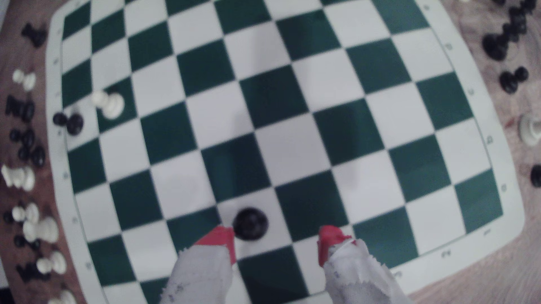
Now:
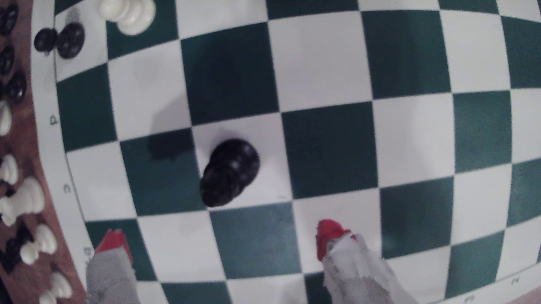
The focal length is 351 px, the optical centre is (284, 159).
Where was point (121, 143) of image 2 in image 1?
[109, 186]
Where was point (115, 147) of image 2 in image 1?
[106, 189]
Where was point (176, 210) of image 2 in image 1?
[145, 227]
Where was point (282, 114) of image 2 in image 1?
[199, 154]
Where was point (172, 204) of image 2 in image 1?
[142, 222]
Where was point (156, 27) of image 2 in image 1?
[125, 114]
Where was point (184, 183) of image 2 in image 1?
[148, 207]
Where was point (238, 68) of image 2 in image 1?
[172, 131]
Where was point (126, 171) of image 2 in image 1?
[113, 204]
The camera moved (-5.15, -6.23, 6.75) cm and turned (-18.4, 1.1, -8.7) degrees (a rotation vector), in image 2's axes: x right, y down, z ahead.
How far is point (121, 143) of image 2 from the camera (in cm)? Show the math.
In image 1: (109, 186)
Lens distortion: too large to triangulate
Estimated depth ≈ 14.3 cm
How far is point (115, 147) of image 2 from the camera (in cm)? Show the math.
In image 1: (106, 189)
Lens distortion: too large to triangulate
Estimated depth ≈ 14.3 cm
